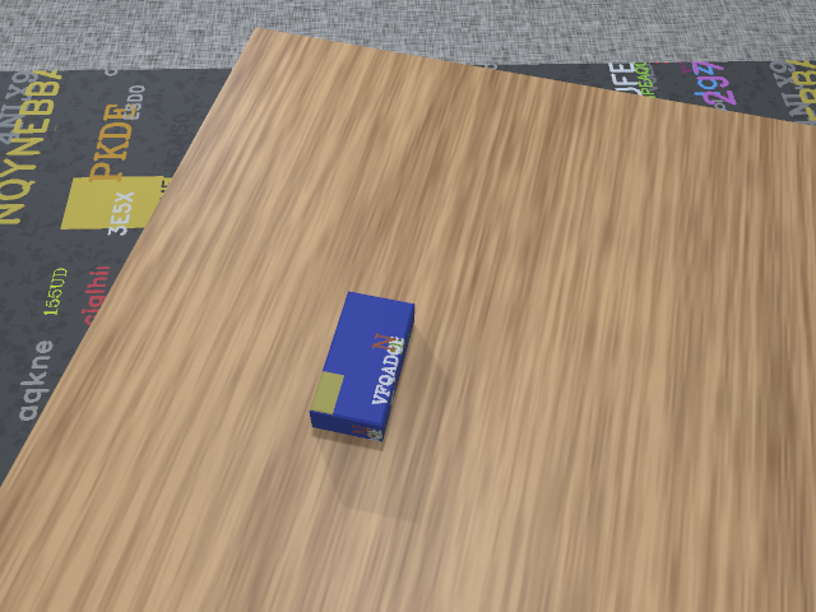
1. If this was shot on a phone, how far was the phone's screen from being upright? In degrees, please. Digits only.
56
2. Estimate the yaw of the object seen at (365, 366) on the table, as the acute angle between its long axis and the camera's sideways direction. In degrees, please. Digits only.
77
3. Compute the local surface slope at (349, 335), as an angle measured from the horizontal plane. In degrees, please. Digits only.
0
